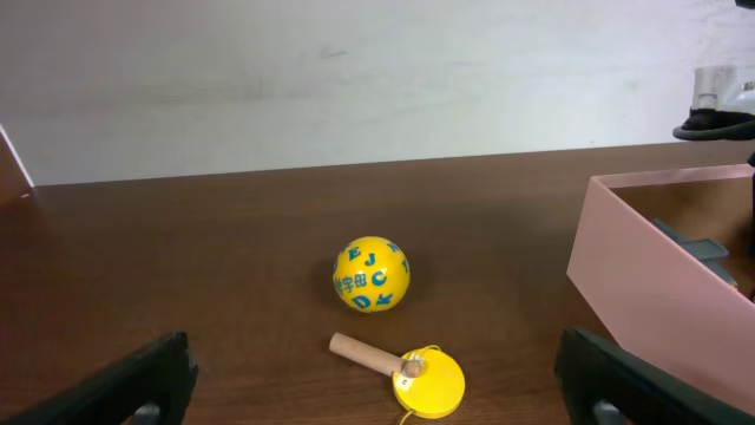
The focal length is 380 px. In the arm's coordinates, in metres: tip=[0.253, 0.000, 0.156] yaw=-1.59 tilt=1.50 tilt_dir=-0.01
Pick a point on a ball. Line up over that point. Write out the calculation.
Ball: at (372, 274)
Spot straight below the gripper: below the image
Offset right in the image: about -0.011 m
Offset up in the image: about 0.172 m
Image right, in the arm's axes = (cos(yaw), sin(yaw)) = (cos(-1.59), sin(-1.59)) = (-0.019, -1.000)
Image up, in the arm's axes = (-sin(yaw), cos(yaw)) = (1.000, -0.019)
Move = offset right * image right + offset up * image up = -0.011 * (-0.019, -1.000) + 0.172 * (1.000, -0.019) = (0.172, 0.008) m
Goal = tip + move = (0.253, 0.000) + (0.172, 0.008) = (0.425, 0.008) m
Distance to move = sqrt(0.172^2 + 0.008^2) = 0.172 m
Already lined up (within 0.02 m)? 0.172 >= 0.02, so no
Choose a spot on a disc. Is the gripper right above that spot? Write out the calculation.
Disc: at (427, 381)
Spot straight below the gripper: below the image
Offset right in the image: about 0.026 m
Offset up in the image: about 0.105 m
Image right, in the arm's axes = (cos(yaw), sin(yaw)) = (cos(-1.59), sin(-1.59)) = (-0.019, -1.000)
Image up, in the arm's axes = (-sin(yaw), cos(yaw)) = (1.000, -0.019)
Move = offset right * image right + offset up * image up = 0.026 * (-0.019, -1.000) + 0.105 * (1.000, -0.019) = (0.105, -0.028) m
Goal = tip + move = (0.253, 0.000) + (0.105, -0.028) = (0.358, -0.028) m
Distance to move = sqrt(0.105^2 + (-0.028)^2) = 0.109 m
Lined up (within 0.02 m)? 0.109 >= 0.02, so no
